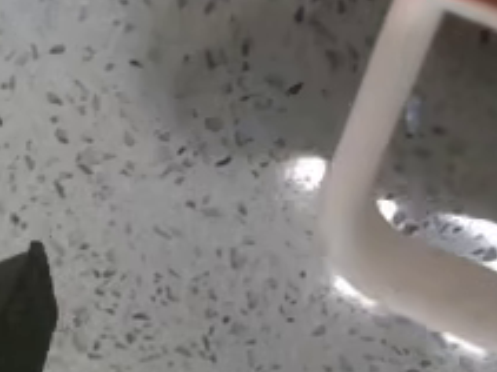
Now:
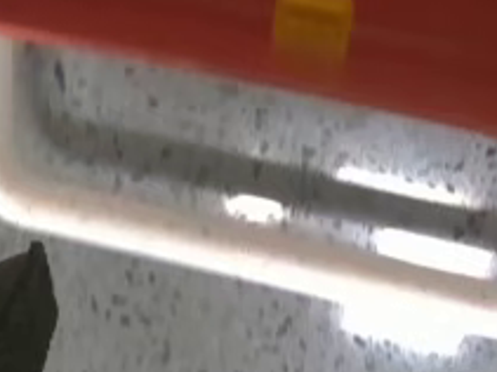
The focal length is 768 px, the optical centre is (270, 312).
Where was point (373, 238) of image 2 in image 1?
out of view
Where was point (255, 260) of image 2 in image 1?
out of view
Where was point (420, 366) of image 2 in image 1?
out of view
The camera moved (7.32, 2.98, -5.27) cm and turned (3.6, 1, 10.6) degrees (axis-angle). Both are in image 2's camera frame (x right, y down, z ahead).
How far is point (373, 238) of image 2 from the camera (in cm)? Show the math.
Same point in image 1: out of view, so can't triangulate
Depth ≈ 20.7 cm
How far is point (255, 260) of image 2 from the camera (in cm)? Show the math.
Same point in image 1: out of view, so can't triangulate
Depth ≈ 18.2 cm
